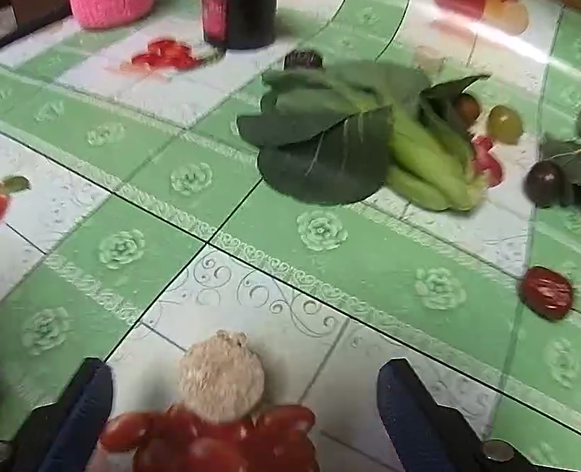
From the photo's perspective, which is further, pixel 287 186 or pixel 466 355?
pixel 287 186

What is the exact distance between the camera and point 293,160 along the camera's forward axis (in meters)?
0.21

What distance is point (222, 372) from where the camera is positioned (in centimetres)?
12.7

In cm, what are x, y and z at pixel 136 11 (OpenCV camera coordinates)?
(-13.3, -20.3, 33.4)

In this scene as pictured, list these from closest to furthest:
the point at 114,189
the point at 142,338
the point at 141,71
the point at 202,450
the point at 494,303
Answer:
the point at 202,450 → the point at 142,338 → the point at 494,303 → the point at 114,189 → the point at 141,71

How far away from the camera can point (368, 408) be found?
14.2 cm

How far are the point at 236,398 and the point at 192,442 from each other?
0.084ft

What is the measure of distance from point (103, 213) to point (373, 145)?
0.424 ft

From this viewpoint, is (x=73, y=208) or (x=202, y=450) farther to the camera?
(x=73, y=208)

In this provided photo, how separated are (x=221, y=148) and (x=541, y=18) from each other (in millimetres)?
301

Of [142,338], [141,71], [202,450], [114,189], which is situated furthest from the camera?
[141,71]

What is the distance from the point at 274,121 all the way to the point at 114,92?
118 mm

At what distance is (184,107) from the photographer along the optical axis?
0.25 metres

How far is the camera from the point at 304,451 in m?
0.13

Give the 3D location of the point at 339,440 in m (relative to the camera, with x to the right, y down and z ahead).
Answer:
(0.018, 0.068, 0.134)

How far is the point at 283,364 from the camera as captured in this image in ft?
0.49

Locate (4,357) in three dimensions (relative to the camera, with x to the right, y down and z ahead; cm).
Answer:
(-11.1, 4.8, 13.9)

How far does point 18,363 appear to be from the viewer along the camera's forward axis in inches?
5.44

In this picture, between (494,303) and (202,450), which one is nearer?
(202,450)

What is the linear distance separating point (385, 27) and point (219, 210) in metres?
0.26

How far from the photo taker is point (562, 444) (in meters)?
0.13

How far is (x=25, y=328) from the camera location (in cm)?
14.8
